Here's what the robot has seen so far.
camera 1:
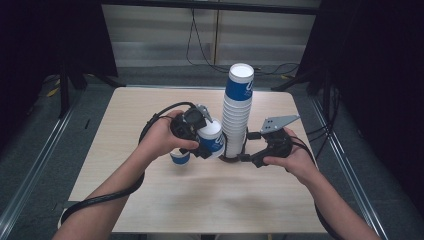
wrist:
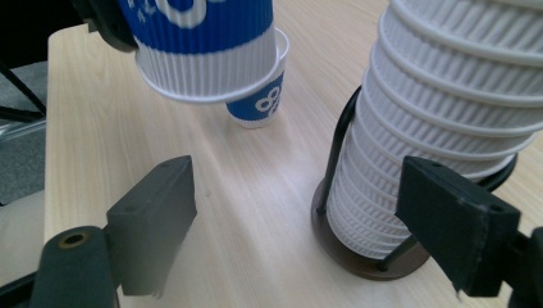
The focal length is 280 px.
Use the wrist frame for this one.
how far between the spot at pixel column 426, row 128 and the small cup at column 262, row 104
About 18.7 centimetres.
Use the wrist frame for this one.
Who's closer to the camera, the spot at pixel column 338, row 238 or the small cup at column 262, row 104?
The spot at pixel column 338, row 238.
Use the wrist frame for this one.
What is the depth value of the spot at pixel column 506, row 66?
About 9.1 centimetres.
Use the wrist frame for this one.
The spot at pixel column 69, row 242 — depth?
About 6.2 centimetres.
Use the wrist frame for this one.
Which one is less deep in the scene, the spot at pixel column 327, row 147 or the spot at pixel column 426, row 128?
The spot at pixel column 426, row 128.
